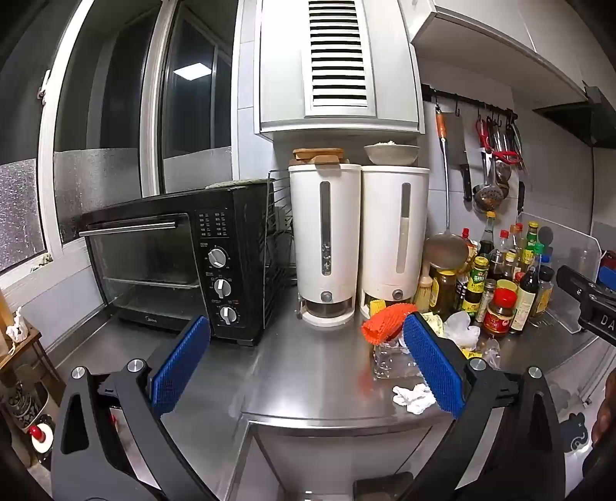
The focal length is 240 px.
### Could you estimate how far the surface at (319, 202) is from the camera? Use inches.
Around 18.7 in.

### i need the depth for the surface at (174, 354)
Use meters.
Around 0.073 m.

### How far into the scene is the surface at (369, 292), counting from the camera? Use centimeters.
Around 57.6 cm.

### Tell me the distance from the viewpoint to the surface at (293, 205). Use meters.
Around 0.528 m.

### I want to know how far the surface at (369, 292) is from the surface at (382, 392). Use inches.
Around 10.4 in.

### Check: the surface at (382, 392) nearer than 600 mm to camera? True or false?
True.

